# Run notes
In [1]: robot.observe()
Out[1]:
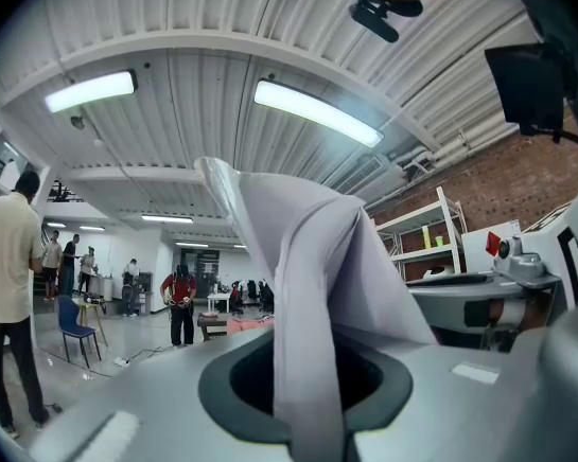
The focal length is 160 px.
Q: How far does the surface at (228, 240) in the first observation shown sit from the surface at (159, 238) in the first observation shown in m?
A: 2.32 m
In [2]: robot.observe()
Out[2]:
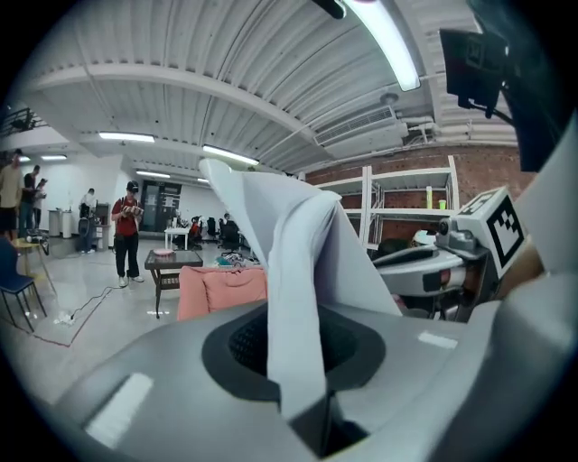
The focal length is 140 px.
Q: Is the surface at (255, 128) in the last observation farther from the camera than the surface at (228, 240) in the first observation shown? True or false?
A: False
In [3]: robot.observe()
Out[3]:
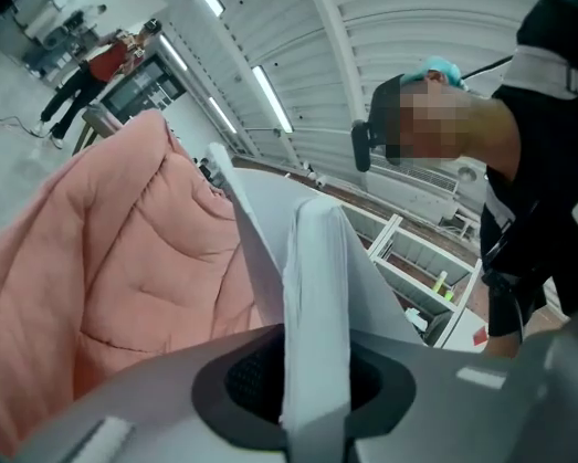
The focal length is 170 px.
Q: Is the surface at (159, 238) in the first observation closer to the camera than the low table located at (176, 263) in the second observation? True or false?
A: False
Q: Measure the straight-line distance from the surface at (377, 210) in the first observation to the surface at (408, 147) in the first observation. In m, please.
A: 1.23 m
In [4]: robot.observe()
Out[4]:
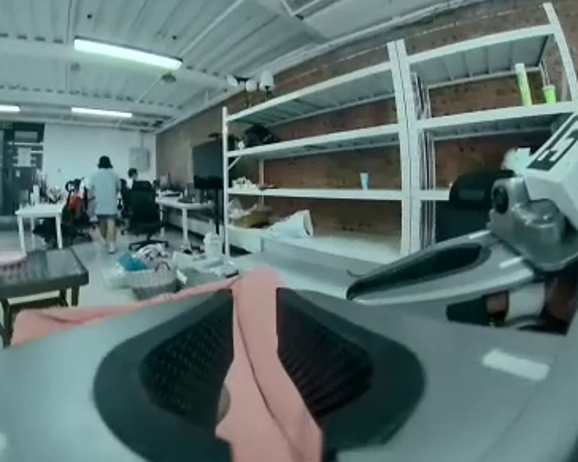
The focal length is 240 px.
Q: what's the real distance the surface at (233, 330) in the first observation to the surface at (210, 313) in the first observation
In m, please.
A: 1.34 m
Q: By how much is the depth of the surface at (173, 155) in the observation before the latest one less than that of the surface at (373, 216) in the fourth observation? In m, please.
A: 1.89 m
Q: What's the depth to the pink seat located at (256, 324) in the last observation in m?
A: 0.60 m
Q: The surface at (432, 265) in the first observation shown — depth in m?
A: 1.58 m
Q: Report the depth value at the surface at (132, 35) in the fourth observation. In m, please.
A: 1.80 m
